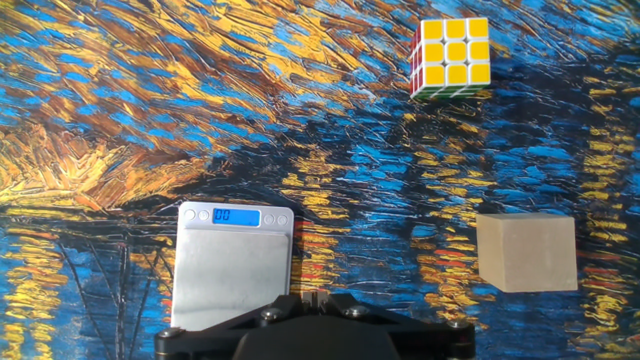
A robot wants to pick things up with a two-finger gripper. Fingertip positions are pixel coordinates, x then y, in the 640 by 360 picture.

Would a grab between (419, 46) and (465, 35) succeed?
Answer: No

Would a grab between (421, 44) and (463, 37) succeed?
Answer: No

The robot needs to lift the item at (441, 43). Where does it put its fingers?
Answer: [[399, 59], [491, 66]]

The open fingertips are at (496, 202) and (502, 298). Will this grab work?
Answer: Yes

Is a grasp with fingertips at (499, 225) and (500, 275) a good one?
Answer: No

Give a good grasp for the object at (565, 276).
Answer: [[520, 198], [529, 300]]

